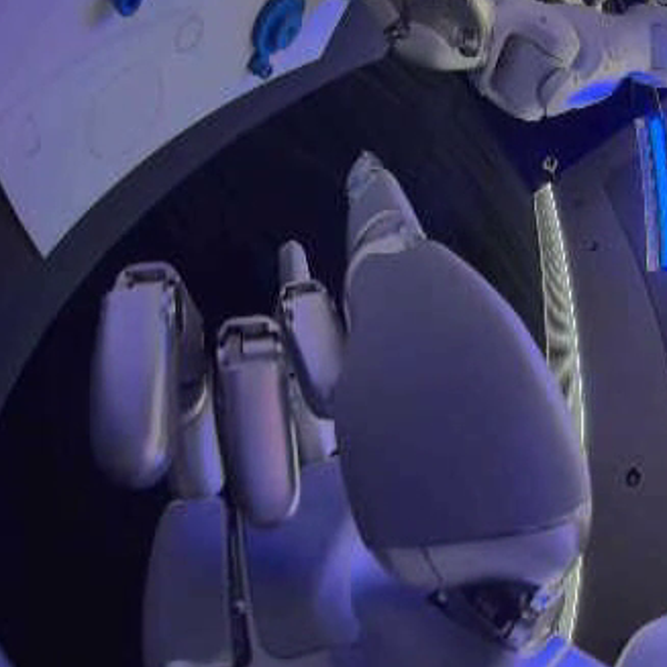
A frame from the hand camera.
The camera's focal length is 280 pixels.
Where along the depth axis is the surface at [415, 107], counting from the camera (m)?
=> About 1.43 meters
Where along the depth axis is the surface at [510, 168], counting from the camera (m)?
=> About 2.13 meters
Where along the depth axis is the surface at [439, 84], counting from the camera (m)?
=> About 1.75 meters
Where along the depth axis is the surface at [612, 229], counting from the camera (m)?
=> About 1.26 meters
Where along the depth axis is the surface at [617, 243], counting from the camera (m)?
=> About 1.20 meters
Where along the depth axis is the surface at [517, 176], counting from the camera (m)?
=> About 2.16 meters
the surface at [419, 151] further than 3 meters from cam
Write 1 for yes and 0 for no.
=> 0
